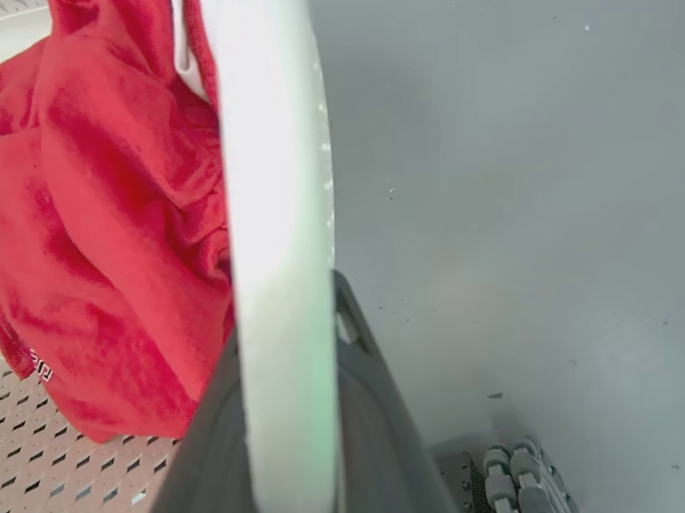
Q1. What's the depth of the point at (553, 83) in this frame?
A1. It's about 24.0 centimetres away.

Q2. What's the depth of the point at (6, 208) in this frame?
A2. It's about 18.8 centimetres away.

Q3. What's the depth of the point at (403, 102) in this frame?
A3. It's about 25.6 centimetres away.

Q4. What's the depth of the point at (481, 4) in this frame?
A4. It's about 23.9 centimetres away.

Q5. What's the depth of the point at (485, 81) in this frame?
A5. It's about 24.6 centimetres away.

